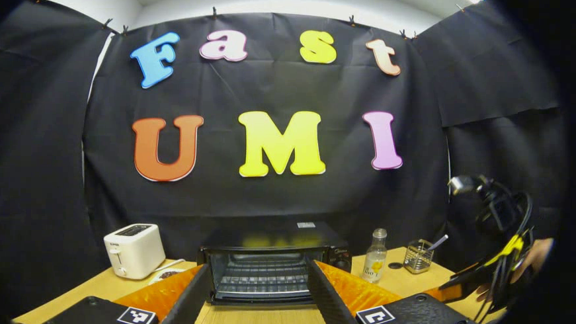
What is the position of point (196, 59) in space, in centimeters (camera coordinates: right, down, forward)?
(-39.4, -54.5, 79.3)

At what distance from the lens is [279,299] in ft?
1.248

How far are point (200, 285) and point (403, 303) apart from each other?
0.396 ft

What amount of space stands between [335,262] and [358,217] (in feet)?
1.521

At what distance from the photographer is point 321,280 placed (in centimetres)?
11.2

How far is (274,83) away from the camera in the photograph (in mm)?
847

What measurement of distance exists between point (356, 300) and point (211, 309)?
463mm

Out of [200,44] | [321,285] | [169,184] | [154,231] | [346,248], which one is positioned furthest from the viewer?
[200,44]

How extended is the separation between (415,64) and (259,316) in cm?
145.1

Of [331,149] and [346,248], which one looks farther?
[331,149]

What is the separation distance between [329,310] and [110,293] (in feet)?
1.979

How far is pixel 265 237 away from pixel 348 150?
21.24 inches

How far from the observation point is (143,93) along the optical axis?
0.715 metres

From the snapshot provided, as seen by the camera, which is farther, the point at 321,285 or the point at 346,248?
the point at 346,248

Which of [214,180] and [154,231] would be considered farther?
[214,180]

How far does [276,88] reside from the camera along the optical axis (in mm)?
847

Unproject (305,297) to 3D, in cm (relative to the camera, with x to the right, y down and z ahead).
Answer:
(5.1, 34.8, 39.0)

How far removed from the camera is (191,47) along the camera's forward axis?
0.792 m

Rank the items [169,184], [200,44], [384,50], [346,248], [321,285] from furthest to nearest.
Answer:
[384,50]
[200,44]
[169,184]
[346,248]
[321,285]

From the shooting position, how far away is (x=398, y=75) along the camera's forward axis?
933 mm

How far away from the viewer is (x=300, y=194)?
78.8cm

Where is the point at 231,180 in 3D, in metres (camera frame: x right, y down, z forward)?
(-0.206, 0.075, 0.752)

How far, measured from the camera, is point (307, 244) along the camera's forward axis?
0.403 meters
